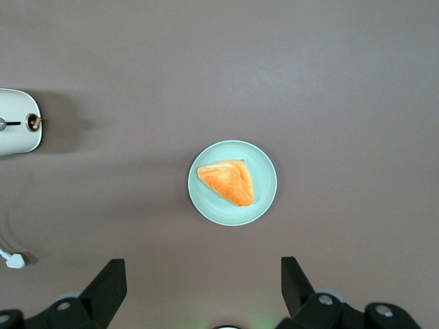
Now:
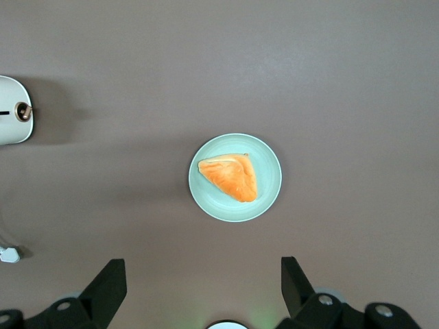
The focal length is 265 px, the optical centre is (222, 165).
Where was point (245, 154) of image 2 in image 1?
[242, 160]
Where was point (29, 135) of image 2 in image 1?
[37, 144]
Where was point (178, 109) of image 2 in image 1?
[178, 118]
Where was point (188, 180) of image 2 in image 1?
[187, 186]
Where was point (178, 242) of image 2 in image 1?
[179, 246]
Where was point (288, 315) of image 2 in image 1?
on the gripper
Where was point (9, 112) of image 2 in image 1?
[20, 123]
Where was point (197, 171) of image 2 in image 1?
[196, 176]
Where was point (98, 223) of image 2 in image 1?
[101, 229]
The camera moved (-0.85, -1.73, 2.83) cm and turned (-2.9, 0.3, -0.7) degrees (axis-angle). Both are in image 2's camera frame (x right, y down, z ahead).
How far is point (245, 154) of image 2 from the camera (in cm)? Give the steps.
In image 1: (242, 160)
Lens distortion: small
Corrected for the turn = (242, 160) rotated by (2.9, -0.3, 0.7) degrees = (241, 147)
Shift in y = 147 - 154 = -7 px, too small to triangulate
Estimated depth ~ 57.2 cm
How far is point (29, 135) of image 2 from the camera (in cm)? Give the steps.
In image 1: (37, 144)
Lens distortion: small
Corrected for the turn = (37, 144) rotated by (2.9, -0.3, 0.7) degrees = (34, 128)
Shift in y = 128 - 135 = -7 px, too small to triangulate
Estimated depth ~ 55.7 cm
